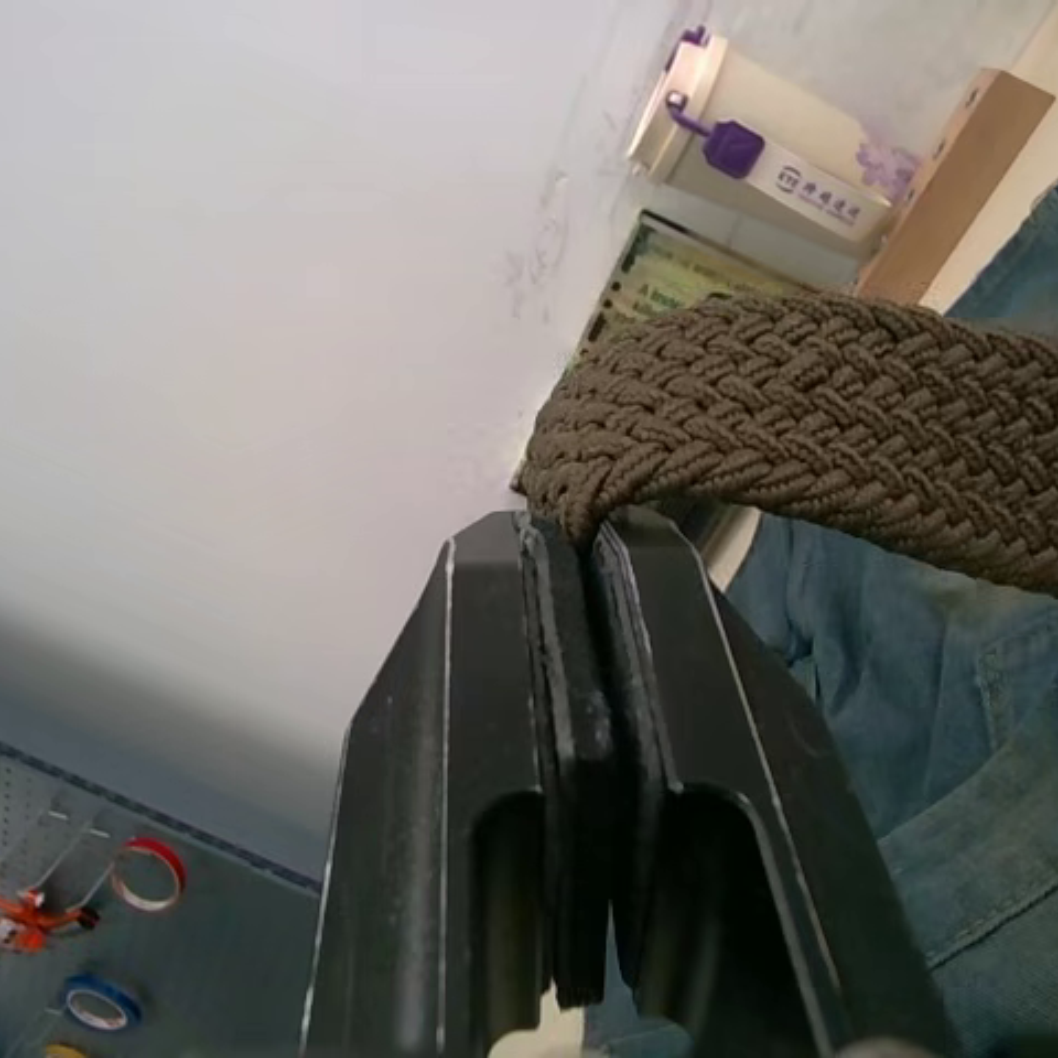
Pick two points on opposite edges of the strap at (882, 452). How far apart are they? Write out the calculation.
True span: about 2.5 cm
Endpoints: (870, 541), (902, 308)
Span in the image = sqrt((902 - 870)^2 + (541 - 308)^2) = 235 px
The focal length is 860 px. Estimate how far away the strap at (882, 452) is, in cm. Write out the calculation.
Depth = focal length * true span / span in the image = 860 * 2.5 / 235 = 9.1 cm
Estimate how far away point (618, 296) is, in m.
0.644
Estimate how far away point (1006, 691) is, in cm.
27.5
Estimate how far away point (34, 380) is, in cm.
79.6
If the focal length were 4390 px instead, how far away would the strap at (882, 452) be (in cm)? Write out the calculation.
Depth = focal length * true span / span in the image = 4390 * 2.5 / 235 = 46.7 cm
